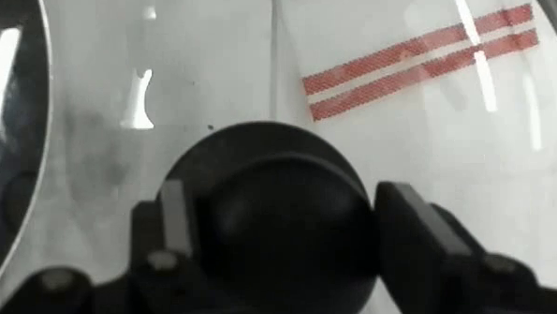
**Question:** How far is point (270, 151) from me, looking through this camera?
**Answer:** It's 16.8 cm away.

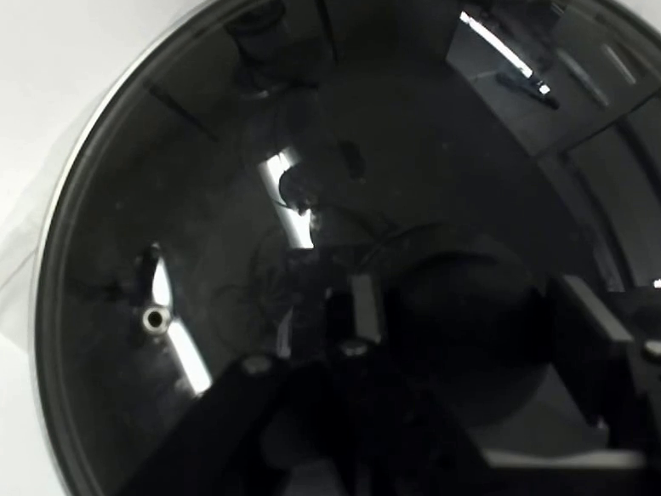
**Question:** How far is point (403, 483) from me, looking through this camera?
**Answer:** It's 8.7 cm away.

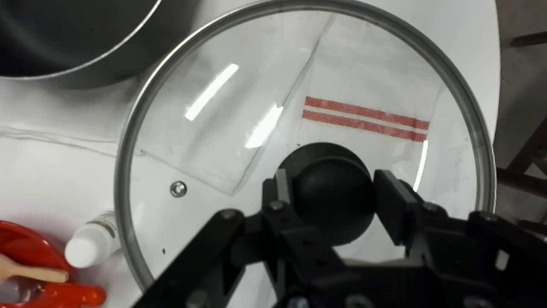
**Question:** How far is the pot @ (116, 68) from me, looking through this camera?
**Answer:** It's 25.7 cm away.

